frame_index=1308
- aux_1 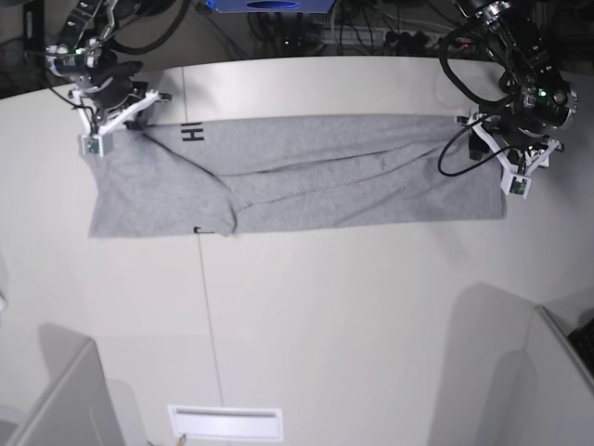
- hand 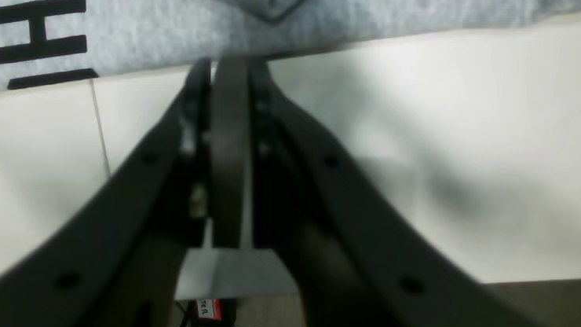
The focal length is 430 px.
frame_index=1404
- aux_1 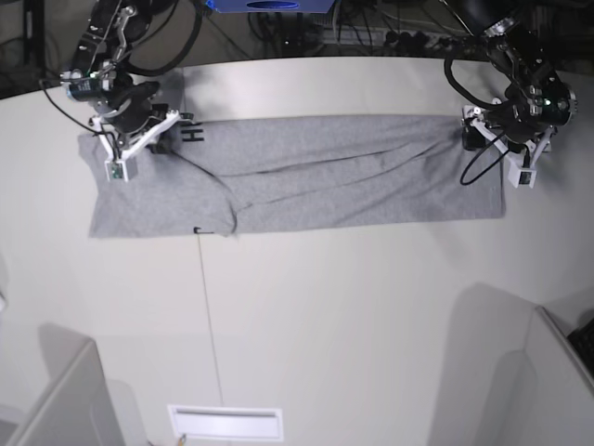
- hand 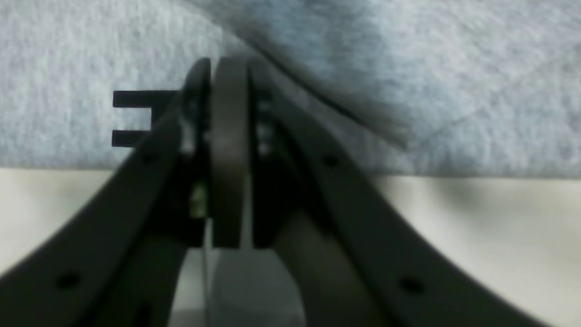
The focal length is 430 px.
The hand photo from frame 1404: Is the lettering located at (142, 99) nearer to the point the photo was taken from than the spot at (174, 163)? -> No
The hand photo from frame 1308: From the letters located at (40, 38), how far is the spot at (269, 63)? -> 2.9 in
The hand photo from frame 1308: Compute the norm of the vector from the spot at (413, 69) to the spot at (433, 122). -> 0.7 in
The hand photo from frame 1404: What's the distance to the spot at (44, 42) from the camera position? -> 5.2 in
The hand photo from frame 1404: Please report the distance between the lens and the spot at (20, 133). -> 5.5 in
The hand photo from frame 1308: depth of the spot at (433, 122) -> 5.3 in
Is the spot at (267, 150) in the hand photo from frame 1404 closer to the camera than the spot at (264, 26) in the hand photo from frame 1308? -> Yes
